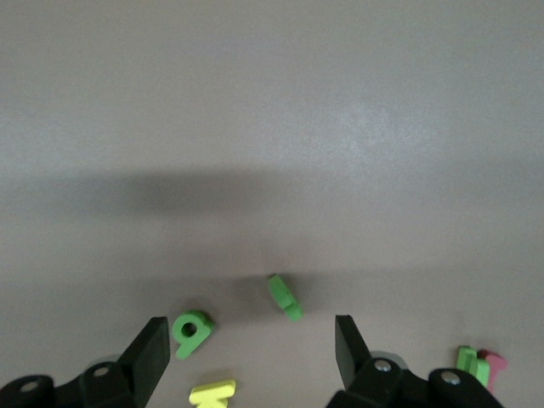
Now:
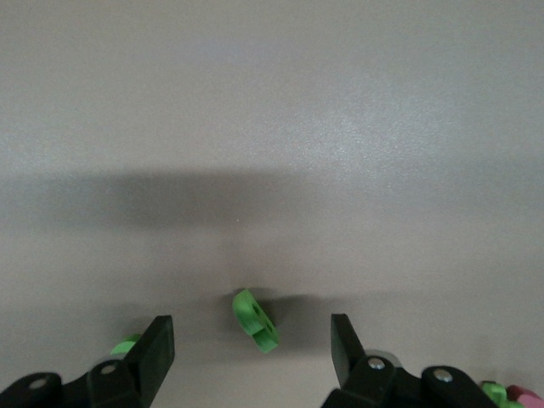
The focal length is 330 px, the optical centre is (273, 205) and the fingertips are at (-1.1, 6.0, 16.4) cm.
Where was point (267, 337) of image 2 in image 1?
[295, 309]
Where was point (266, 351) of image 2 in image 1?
[295, 320]
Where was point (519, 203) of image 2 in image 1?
[501, 196]
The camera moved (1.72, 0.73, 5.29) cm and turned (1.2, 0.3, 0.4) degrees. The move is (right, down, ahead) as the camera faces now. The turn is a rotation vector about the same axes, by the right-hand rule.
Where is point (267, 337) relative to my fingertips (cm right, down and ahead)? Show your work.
Same point in image 1: (295, 309)
Lens distortion: small
With the camera's turn undone = (295, 309) rotated by (-1.2, -0.3, -0.4) degrees = (294, 316)
Parallax in x = 294 - 267 = 27 px
Pixels from centre = 294 - 273 = 21 px
Depth = (focal length · move right - pixels from centre · move ahead) / parallax = (330 · 1.72 - 21 · 5.29) / 27 = (567.6 - 111.09) / 27 = 456.51 / 27 = 16.9 cm
Right of the camera = (x - centre x) · depth / focal length = (267 - 273) · 16.9 / 330 = -0.3 cm
Down from the camera = (y - centre y) · depth / focal length = (337 - 205) · 16.9 / 330 = 6.8 cm
From the fingertips = (right, down, depth) - fingertips = (-0.3, 6.8, 16.9) - (-1.1, 6.0, 16.4) = (0.8, 0.8, 0.5) cm
Would closing now pinch that exact spot? yes
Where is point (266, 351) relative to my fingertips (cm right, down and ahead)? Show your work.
Same point in image 1: (295, 320)
Lens distortion: small
With the camera's turn undone = (295, 320) rotated by (-1.2, -0.3, -0.4) degrees = (294, 328)
Parallax in x = 294 - 266 = 28 px
Pixels from centre = 294 - 273 = 21 px
Depth = (focal length · move right - pixels from centre · move ahead) / parallax = (330 · 1.72 - 21 · 5.29) / 28 = (567.6 - 111.09) / 28 = 456.51 / 28 = 16.3 cm
Right of the camera = (x - centre x) · depth / focal length = (266 - 273) · 16.3 / 330 = -0.3 cm
Down from the camera = (y - centre y) · depth / focal length = (351 - 205) · 16.3 / 330 = 7.2 cm
From the fingertips = (right, down, depth) - fingertips = (-0.3, 7.2, 16.3) - (-1.1, 6.0, 16.4) = (0.8, 1.2, -0.1) cm
Would closing now pinch that exact spot? maybe
